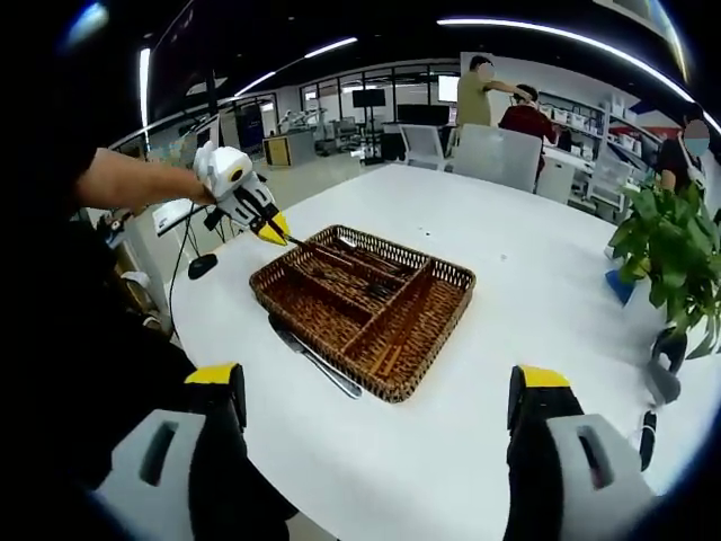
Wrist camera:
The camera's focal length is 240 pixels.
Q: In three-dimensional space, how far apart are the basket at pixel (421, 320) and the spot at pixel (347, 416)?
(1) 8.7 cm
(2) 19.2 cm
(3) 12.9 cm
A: (2) 19.2 cm
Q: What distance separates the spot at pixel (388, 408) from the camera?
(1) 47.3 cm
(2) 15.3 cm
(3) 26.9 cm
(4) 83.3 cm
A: (3) 26.9 cm
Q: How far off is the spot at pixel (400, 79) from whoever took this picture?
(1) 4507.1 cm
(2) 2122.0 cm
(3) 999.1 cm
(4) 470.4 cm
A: (4) 470.4 cm
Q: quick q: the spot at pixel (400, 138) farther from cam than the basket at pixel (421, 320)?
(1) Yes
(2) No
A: (1) Yes
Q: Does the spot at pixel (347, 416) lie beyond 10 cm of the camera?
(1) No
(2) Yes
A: (2) Yes
